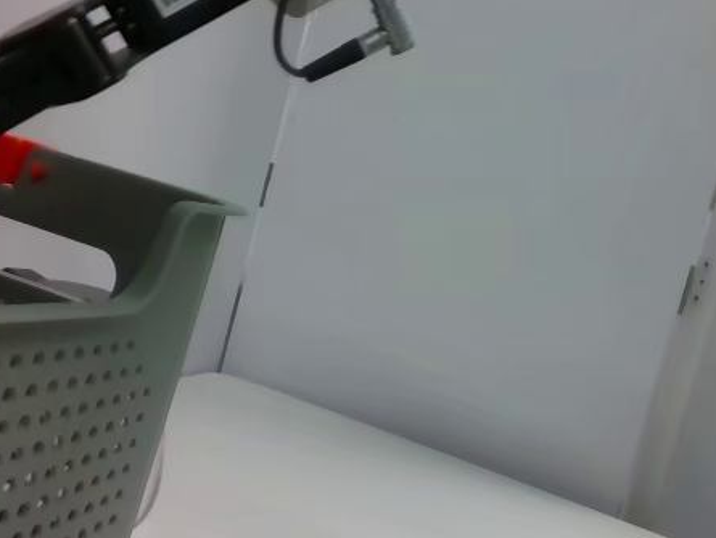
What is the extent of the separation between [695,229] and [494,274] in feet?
0.572

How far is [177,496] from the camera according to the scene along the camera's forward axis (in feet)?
2.014

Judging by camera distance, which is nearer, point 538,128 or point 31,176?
point 31,176

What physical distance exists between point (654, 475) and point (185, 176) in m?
0.473

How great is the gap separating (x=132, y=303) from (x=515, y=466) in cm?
61.0

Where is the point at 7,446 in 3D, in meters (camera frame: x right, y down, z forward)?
(-0.105, 0.054, 0.300)

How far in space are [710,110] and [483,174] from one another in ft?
0.645

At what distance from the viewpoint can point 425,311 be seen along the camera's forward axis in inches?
35.22

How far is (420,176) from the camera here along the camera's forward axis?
2.920 feet

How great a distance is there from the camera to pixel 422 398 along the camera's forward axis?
899 mm

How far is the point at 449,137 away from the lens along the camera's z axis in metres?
0.880

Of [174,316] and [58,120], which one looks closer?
[174,316]

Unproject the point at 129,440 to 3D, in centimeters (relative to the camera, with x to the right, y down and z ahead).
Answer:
(-8.5, 6.4, 36.9)

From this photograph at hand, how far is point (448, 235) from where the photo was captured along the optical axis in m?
0.885

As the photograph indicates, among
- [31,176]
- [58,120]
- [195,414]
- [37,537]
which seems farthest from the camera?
[195,414]

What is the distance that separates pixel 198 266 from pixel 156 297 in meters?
0.036

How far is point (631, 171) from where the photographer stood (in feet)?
2.736

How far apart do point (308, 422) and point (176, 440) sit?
0.167 metres

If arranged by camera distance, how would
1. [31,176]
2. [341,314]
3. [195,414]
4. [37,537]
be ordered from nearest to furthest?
1. [37,537]
2. [31,176]
3. [195,414]
4. [341,314]

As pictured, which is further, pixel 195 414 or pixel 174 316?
pixel 195 414

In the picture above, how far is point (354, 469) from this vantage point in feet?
2.485

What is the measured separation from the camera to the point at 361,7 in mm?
901

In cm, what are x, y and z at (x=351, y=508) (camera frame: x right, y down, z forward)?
(-0.4, 16.4, 67.5)
